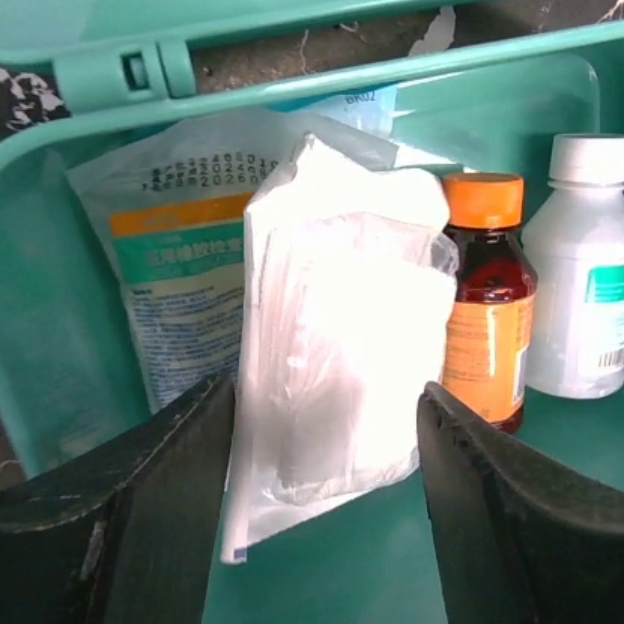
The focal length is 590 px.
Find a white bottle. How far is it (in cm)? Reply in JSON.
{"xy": [585, 241], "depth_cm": 21.3}
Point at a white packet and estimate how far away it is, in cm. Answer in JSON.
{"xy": [345, 241], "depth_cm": 14.3}
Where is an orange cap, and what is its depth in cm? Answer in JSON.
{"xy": [484, 200], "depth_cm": 20.1}
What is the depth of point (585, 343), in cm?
22.2
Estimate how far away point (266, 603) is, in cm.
18.3
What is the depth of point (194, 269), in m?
0.175
